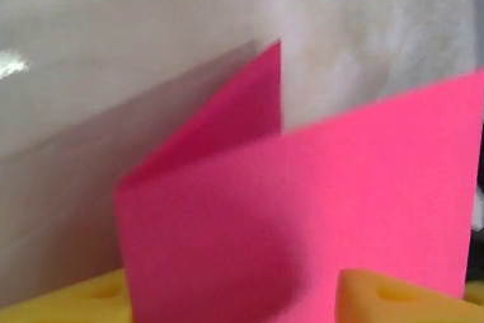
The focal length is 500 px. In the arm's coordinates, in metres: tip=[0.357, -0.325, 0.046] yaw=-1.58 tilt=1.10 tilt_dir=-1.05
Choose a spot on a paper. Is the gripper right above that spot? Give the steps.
Paper: pixel (238, 238)
Going straight down, the gripper lands at: (250, 291)
Error right in the image ≈ -0.010 m
Error up in the image ≈ 0.012 m
Image right, in the arm's axes = (cos(yaw), sin(yaw)) = (cos(-1.58), sin(-1.58)) = (-0.009, -1.000)
Image up, in the arm's axes = (-sin(yaw), cos(yaw)) = (1.000, -0.009)
Move = error right × image right + error up × image up = -0.010 × (-0.009, -1.000) + 0.012 × (1.000, -0.009) = (0.012, 0.010) m
Goal = tip + move = (0.357, -0.325) + (0.012, 0.010) = (0.369, -0.315) m
Distance to move = √(0.012² + 0.010²) = 0.016 m
Lined up (within 0.02 m)? 0.016 < 0.02, so yes
